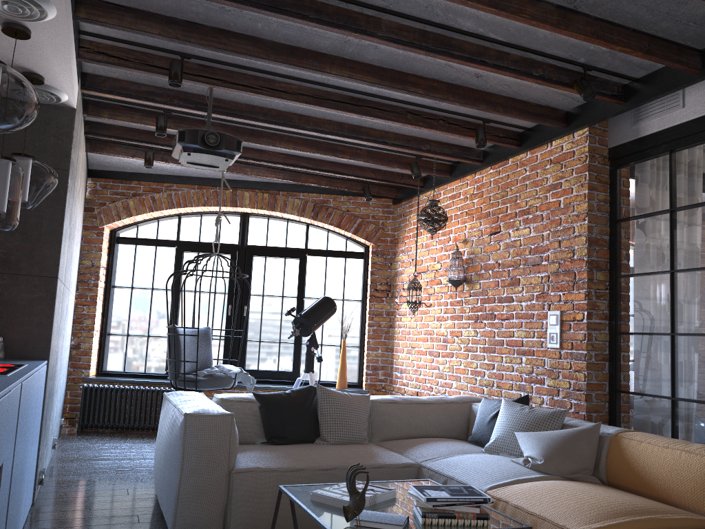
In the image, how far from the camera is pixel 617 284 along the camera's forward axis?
13.3ft

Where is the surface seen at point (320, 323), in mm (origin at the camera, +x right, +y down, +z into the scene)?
(-304, 522, 5805)

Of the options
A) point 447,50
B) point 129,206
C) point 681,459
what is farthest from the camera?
point 129,206

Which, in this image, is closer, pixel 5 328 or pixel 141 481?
pixel 5 328

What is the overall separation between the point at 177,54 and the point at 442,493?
9.51ft

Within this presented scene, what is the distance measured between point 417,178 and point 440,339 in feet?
4.93

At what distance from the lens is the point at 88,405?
20.0 feet

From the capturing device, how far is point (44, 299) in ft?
12.1

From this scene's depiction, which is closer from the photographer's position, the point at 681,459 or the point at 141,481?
the point at 681,459

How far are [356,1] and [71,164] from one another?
2.15 m

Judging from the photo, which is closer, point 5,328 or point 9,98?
point 9,98

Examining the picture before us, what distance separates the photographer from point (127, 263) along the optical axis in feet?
138

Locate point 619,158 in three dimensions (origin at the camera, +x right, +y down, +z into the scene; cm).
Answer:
(181, -75, 414)

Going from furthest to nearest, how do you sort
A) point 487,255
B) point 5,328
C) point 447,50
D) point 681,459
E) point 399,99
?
point 487,255 → point 399,99 → point 5,328 → point 447,50 → point 681,459

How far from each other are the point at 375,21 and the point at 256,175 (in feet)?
10.2

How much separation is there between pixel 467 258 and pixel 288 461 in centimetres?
270

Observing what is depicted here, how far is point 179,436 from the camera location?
313 centimetres

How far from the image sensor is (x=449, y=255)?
5674 mm

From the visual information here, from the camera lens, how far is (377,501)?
2.49 m

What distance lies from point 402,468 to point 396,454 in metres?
0.19

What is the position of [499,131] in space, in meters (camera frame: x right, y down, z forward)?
(1.12, -1.04, 4.67)

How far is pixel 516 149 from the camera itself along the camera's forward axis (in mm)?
4786

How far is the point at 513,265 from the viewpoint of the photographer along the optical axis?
15.6 feet
